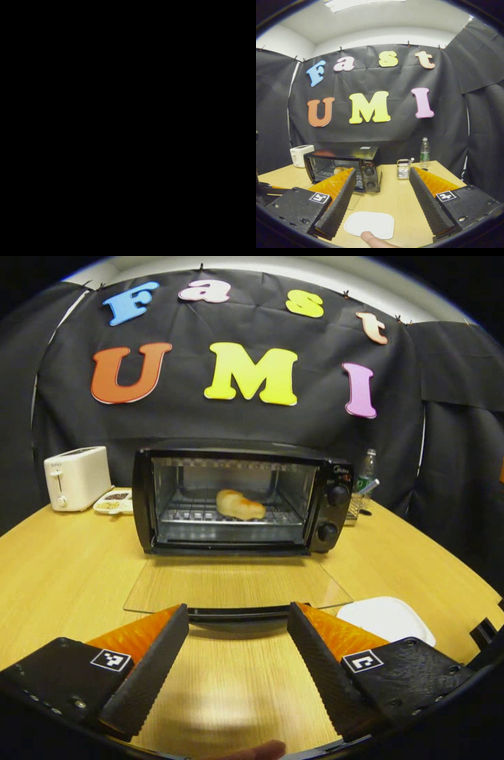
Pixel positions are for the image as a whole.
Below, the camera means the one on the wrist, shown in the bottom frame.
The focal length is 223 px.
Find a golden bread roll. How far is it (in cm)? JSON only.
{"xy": [240, 505], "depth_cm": 34.9}
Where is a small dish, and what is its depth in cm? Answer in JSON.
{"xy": [114, 500], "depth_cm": 50.3}
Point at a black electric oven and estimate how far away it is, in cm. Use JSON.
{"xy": [330, 500], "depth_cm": 31.2}
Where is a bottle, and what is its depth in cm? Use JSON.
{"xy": [366, 469], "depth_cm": 60.3}
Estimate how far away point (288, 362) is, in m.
0.67
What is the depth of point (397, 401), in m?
0.71
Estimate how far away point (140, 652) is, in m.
0.08
